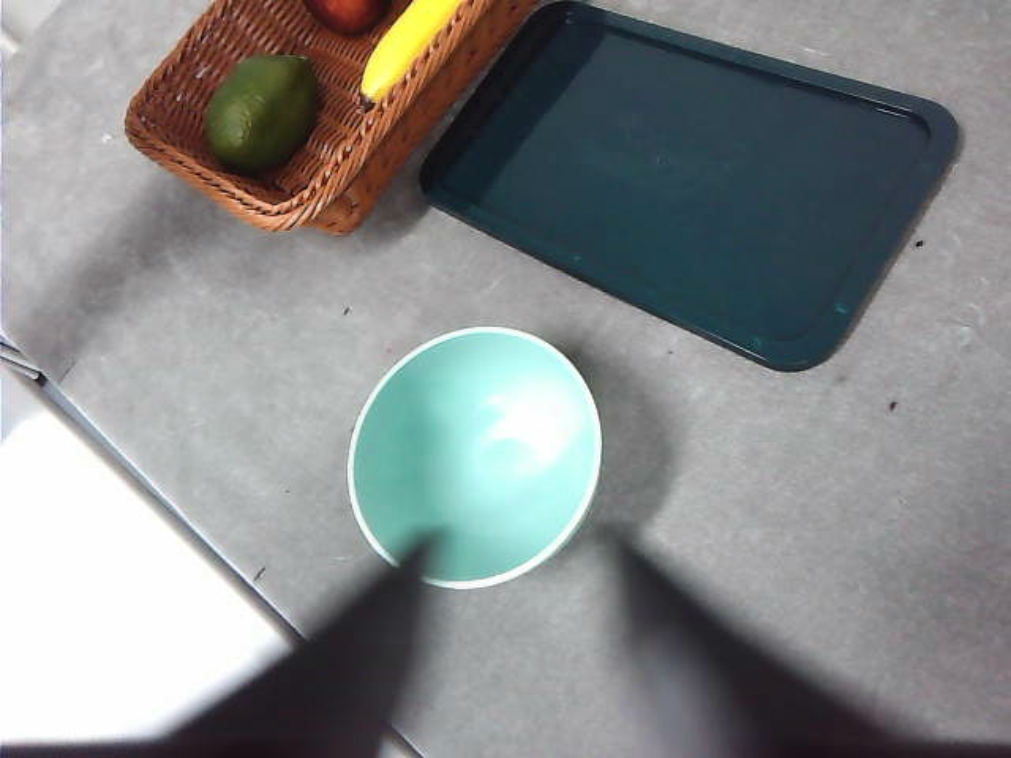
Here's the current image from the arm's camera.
Quick one: is the avocado under 4 cm wide?
No
Now determine: the teal bowl or the avocado, which is farther from the camera?
avocado
